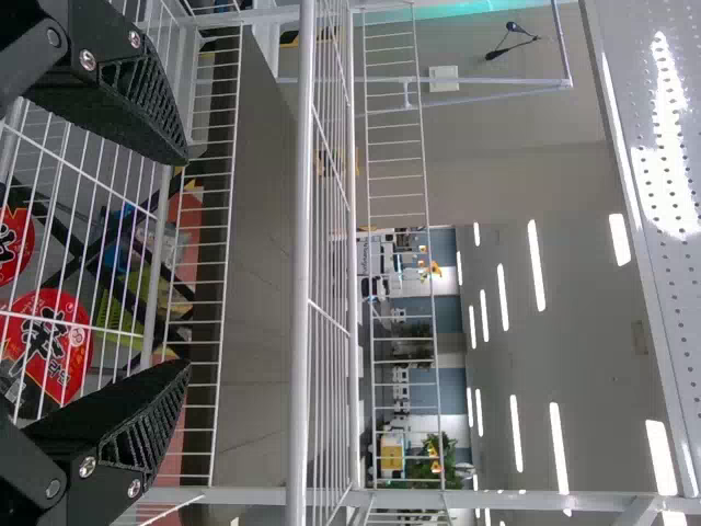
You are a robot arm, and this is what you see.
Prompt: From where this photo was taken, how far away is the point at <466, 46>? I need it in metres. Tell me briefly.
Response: About 1.80 m from the camera.

